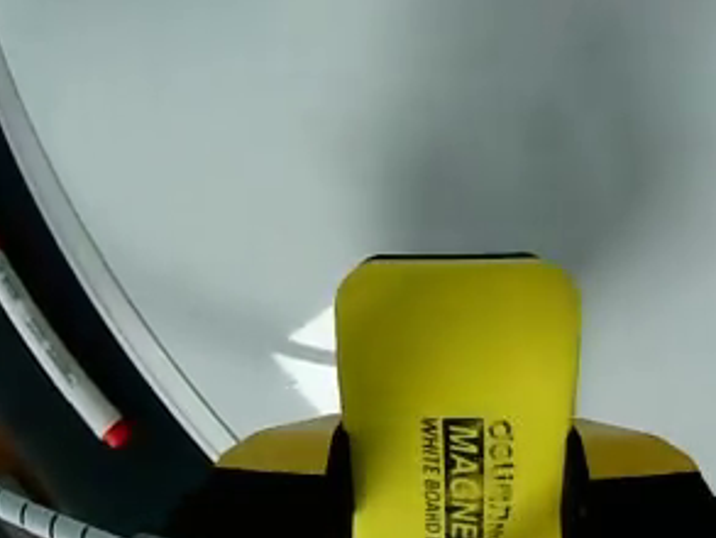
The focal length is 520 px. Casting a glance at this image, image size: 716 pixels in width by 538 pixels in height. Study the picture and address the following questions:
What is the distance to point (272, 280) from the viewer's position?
0.596ft

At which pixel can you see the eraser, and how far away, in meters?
(460, 412), 0.091 meters

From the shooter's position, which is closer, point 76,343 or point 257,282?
point 257,282

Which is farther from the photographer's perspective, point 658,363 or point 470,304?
point 658,363

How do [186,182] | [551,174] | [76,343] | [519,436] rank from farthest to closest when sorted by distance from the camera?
[76,343], [186,182], [551,174], [519,436]

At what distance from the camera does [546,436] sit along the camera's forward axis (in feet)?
0.291

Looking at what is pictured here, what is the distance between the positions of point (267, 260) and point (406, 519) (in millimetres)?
108

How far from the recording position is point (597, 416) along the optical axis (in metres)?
0.173

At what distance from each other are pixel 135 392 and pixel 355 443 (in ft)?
0.490

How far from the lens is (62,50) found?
0.593 ft

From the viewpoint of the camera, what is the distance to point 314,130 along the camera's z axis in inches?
6.67

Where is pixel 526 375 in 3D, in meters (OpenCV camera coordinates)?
(0.030, 0.020, 0.089)

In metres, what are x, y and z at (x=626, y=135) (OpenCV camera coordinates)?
(0.090, -0.044, 0.152)

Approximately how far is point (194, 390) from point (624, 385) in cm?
16.5

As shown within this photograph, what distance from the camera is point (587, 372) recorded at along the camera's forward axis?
0.170 meters

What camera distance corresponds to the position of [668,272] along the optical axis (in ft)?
0.521

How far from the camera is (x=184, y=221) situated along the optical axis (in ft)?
0.601

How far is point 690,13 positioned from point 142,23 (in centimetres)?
20.8
